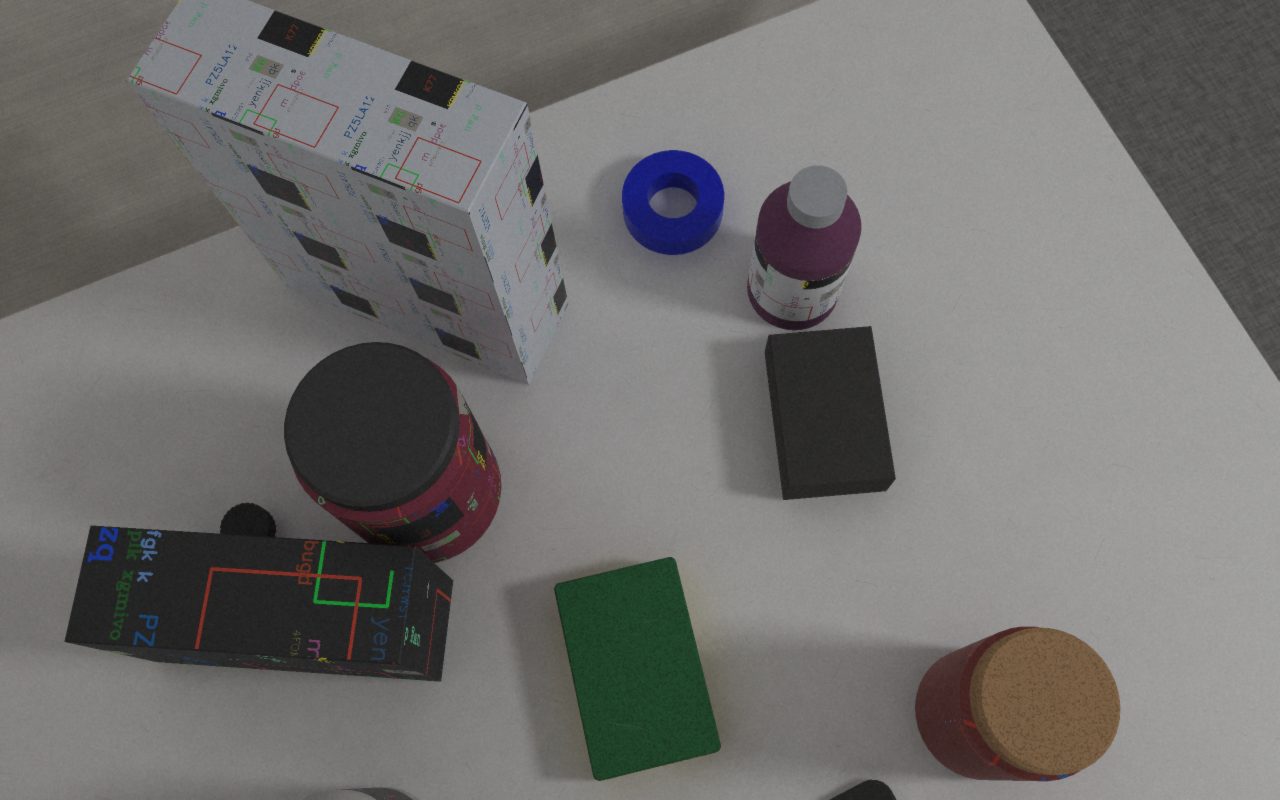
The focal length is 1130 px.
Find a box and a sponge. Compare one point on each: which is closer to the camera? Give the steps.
Box: at (366, 177), depth ≈ 48.4 cm
Sponge: at (636, 669), depth ≈ 60.3 cm
Comparison: 48.4 < 60.3
Closer: box
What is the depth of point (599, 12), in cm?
89.4
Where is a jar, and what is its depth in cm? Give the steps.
Position in the image: (1019, 706)
Edges: (1018, 627), (1018, 780)
Size in pixels = 780 - 627 = 153 px
Actual size ≈ 6.9 cm
Depth = focal length · actual size / size in pixels = 1130 · 6.9 / 153 = 51.0 cm
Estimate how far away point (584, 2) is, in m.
0.88
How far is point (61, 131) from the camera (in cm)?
76.7
